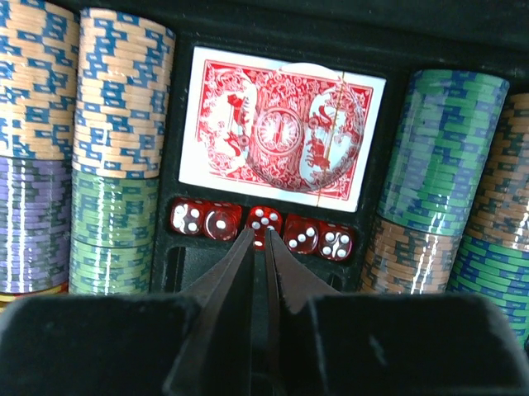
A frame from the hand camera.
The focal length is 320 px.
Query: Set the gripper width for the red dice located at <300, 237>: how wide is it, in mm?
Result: Approximately 17 millimeters.
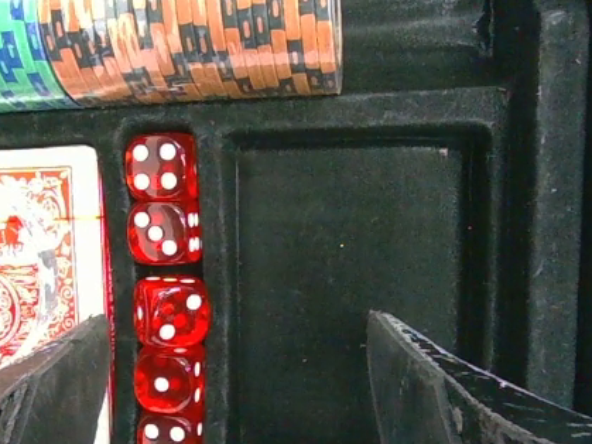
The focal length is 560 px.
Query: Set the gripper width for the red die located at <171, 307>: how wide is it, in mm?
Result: Approximately 21 millimeters.
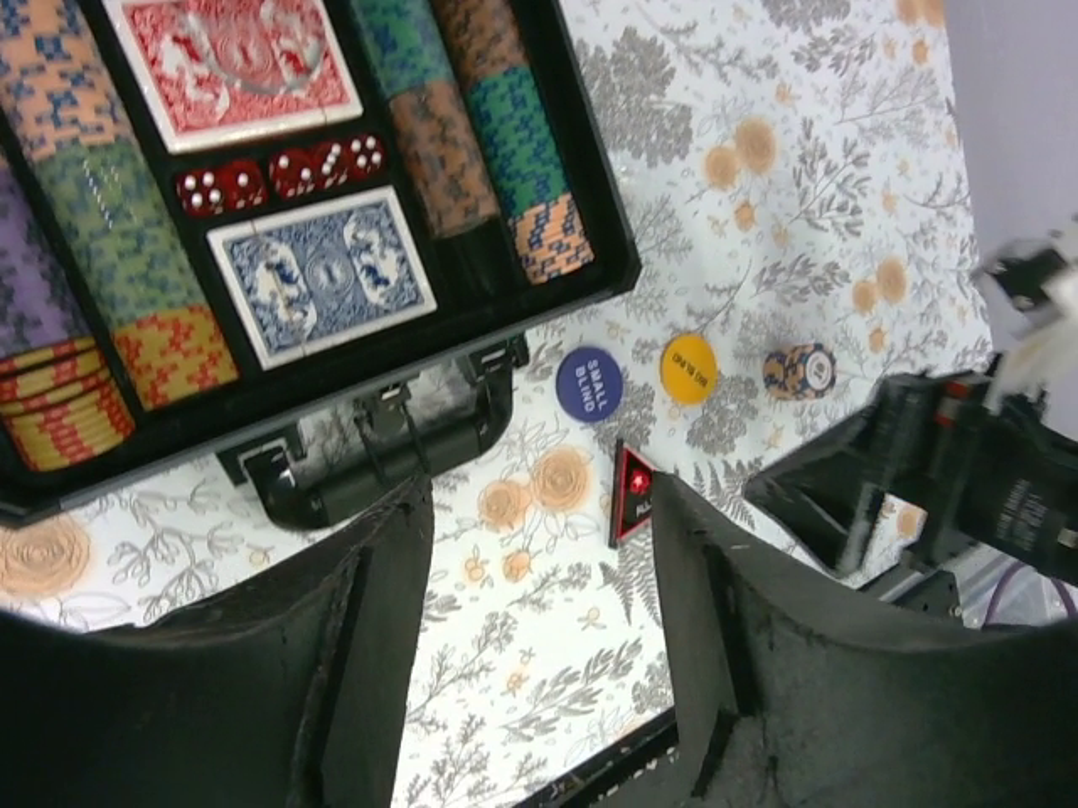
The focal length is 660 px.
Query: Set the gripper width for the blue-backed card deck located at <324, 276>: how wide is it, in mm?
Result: Approximately 90 millimeters.
